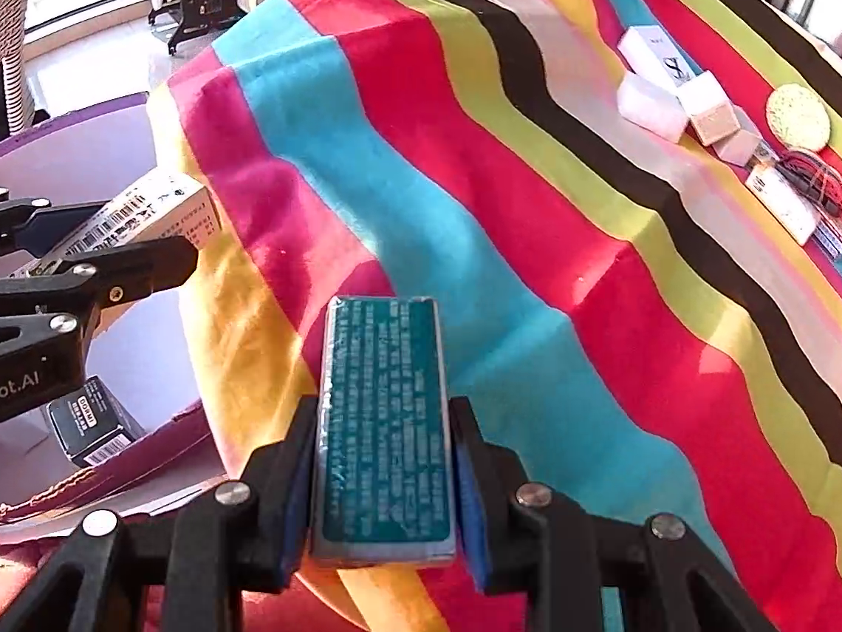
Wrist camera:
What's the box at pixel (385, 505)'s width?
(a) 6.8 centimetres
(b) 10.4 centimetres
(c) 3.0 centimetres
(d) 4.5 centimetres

(c)

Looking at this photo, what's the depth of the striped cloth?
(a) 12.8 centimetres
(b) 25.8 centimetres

(b)

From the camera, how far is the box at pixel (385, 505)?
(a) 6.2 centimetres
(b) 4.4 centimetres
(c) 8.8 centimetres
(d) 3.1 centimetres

(c)

